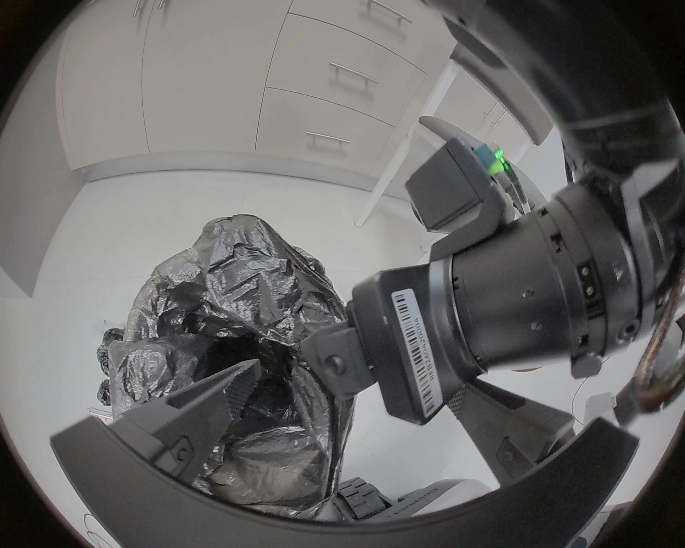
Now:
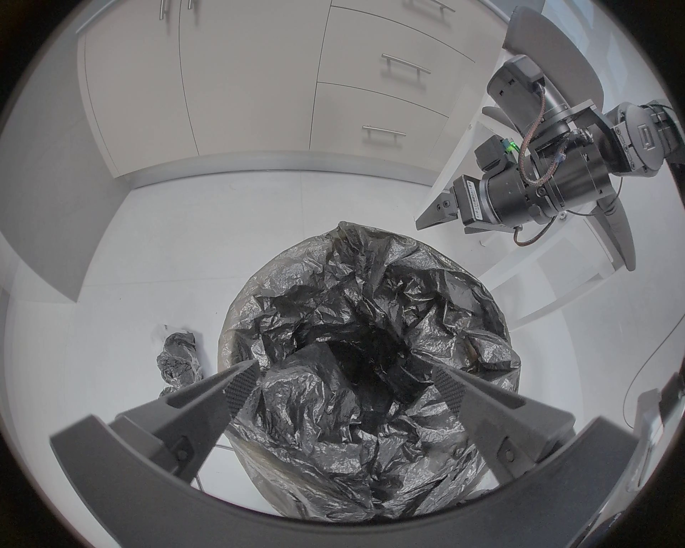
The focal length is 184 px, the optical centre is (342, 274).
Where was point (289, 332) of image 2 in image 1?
[180, 318]
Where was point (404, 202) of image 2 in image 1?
[347, 207]
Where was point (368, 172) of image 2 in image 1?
[314, 176]
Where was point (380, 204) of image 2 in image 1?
[321, 209]
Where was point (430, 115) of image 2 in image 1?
[376, 123]
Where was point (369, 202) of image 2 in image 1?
[310, 206]
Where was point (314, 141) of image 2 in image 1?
[260, 144]
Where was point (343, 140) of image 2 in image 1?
[287, 144]
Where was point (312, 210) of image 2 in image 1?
[251, 211]
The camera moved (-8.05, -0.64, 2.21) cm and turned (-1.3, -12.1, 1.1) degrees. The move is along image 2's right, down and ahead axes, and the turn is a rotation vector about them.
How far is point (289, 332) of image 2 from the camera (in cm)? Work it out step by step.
Same point in image 1: (180, 318)
Lens distortion: too large to triangulate
Depth by eye ≈ 15.7 cm
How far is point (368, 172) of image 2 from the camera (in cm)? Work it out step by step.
Same point in image 1: (314, 176)
Lens distortion: too large to triangulate
Depth by eye ≈ 70.9 cm
